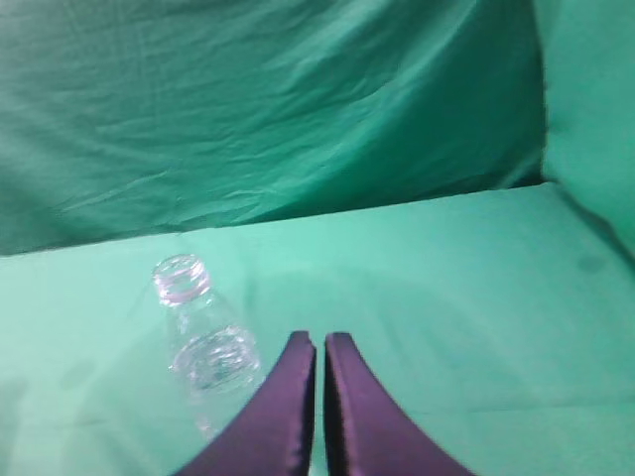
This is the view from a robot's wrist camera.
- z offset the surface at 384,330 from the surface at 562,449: 13.1 cm
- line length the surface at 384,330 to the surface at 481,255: 14.9 cm
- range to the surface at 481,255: 53.1 cm
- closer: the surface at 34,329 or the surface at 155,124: the surface at 34,329
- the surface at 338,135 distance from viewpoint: 66.8 cm
